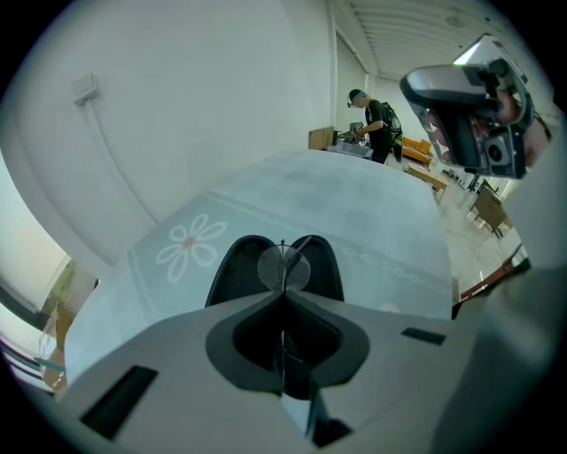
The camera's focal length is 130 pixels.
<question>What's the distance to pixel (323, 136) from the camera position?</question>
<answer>121.7 centimeters</answer>
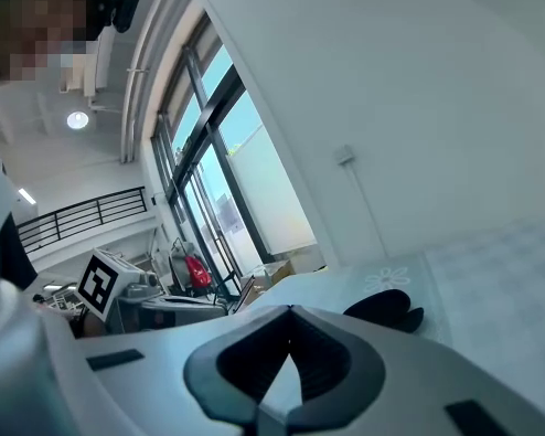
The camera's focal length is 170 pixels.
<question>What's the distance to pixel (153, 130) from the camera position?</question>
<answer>348.0 centimeters</answer>
